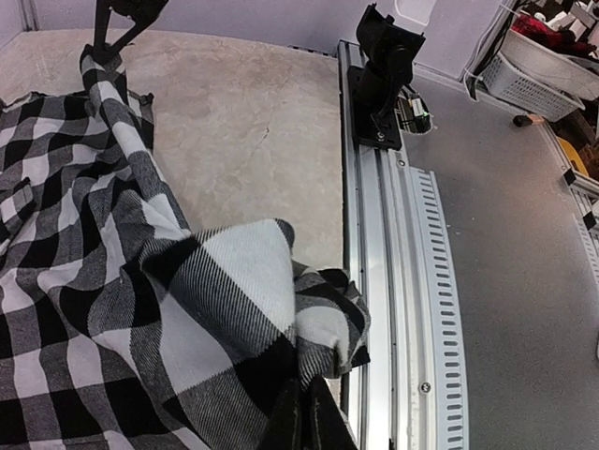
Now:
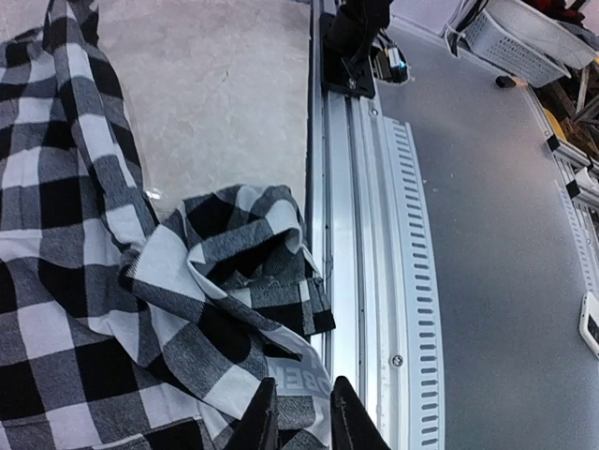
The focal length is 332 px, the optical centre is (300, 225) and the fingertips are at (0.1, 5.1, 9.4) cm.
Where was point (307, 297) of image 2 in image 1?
[346, 335]
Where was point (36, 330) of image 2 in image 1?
[77, 362]
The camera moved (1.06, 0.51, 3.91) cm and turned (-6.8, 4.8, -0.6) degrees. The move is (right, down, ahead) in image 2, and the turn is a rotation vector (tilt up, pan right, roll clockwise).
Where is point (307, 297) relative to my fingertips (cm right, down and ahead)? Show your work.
Match in image 1: (346, 335)
Lens distortion: small
Without the rotation = (346, 335) rotated by (6.8, -4.8, 0.6) degrees = (316, 292)
Shift in x = 316 - 307 = 9 px, too small to triangulate
Depth by eye: about 25.1 cm
Right of the camera = (x - centre x) * depth / focal length = (307 - 300) * 25.1 / 332 = 0.5 cm
Down from the camera = (y - centre y) * depth / focal length = (297 - 225) * 25.1 / 332 = 5.4 cm
Offset = (right, down, depth) - fingertips = (0.5, 5.4, 25.1) - (0.1, 5.1, 9.4) = (0.4, 0.3, 15.7) cm
Would the fingertips close on that exact spot? no
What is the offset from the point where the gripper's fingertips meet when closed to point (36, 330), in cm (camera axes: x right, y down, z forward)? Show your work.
Match in image 1: (77, 362)
Lens distortion: too large to triangulate
Depth by eye: about 17.4 cm
Right of the camera: about -18.8 cm
Down from the camera: about 7.5 cm
Offset = (right, down, depth) - fingertips = (-18.8, 7.5, 17.4) - (0.1, 5.1, 9.4) = (-18.9, 2.4, 8.0) cm
Would the fingertips close on that exact spot? no
